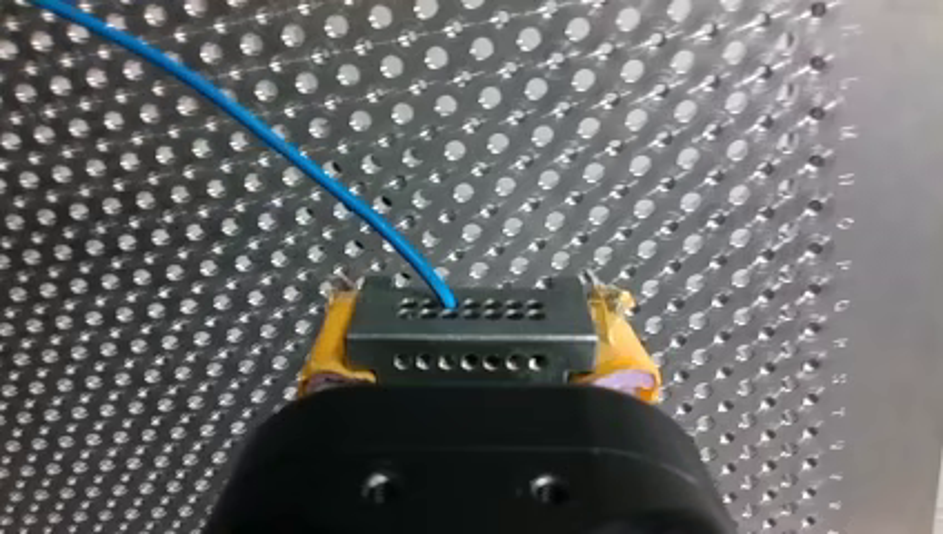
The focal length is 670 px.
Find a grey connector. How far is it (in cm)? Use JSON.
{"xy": [468, 328], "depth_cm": 11.4}
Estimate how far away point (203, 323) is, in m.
0.365
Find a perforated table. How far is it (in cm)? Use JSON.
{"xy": [668, 167], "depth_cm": 29.7}
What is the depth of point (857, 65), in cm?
27.6
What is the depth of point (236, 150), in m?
0.319
